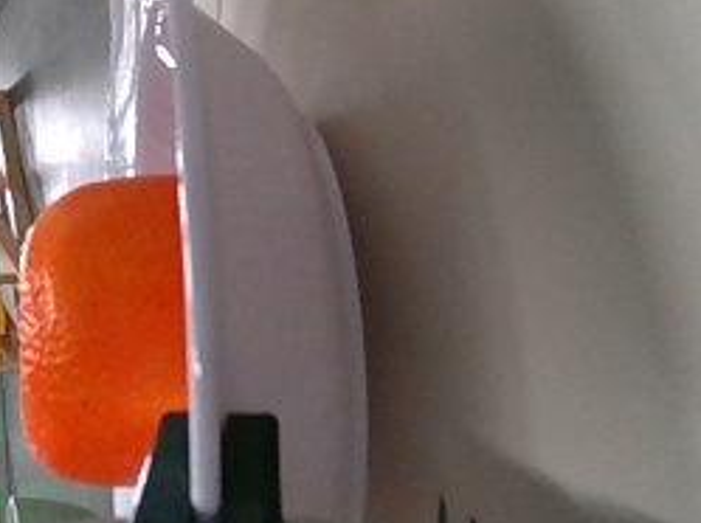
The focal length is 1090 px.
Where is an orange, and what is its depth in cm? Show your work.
Pixel: (99, 307)
Endpoints: (95, 184), (108, 484)
Apparent size = √((108 − 95)² + (484 − 184)²) = 300 px
Physical size ≈ 5.8 cm
Depth = focal length × physical size / apparent size = 1090 × 5.8 / 300 = 21.1 cm
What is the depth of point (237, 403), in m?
0.156
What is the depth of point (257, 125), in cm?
18.0
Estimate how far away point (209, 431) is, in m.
0.141
